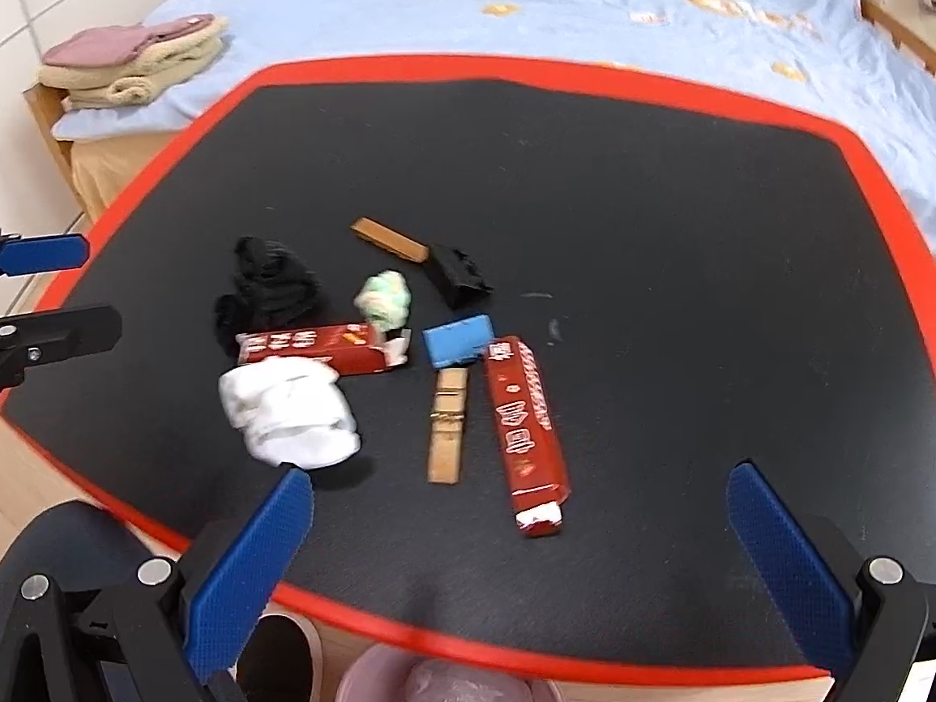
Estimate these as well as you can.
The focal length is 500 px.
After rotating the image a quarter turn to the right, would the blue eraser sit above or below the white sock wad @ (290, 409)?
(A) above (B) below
(B) below
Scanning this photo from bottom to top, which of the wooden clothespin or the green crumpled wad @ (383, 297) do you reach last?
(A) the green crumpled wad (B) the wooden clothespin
(A) the green crumpled wad
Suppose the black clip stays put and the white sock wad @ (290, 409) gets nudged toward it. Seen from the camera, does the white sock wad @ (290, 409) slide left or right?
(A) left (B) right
(B) right
